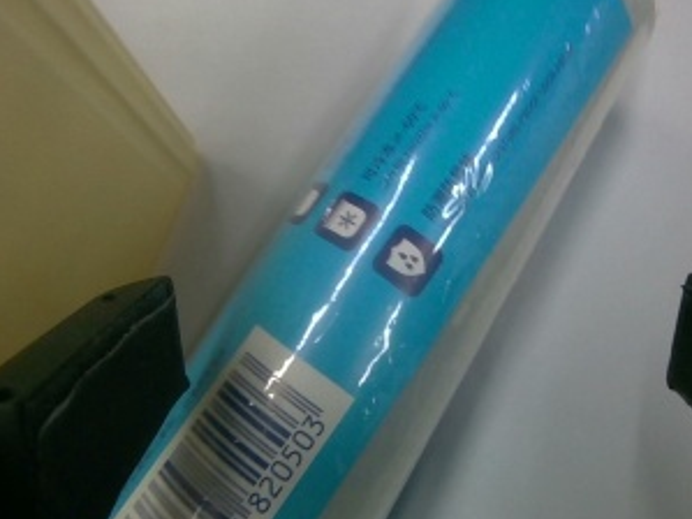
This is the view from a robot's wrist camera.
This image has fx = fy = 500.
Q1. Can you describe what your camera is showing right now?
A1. A shiny plastic-wrapped roll lies on a pale surface between two dark gripper fingers, with a yellowish object off to the left.

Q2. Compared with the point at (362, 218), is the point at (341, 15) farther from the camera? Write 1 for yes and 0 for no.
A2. 1

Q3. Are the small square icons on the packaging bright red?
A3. No, they're dark purplish-blue and white.

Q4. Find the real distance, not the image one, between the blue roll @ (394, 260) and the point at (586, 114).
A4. 6.7 centimeters

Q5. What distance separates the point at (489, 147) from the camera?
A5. 11.2 centimeters

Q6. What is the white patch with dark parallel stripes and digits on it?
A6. It's a barcode printed on the packaging.

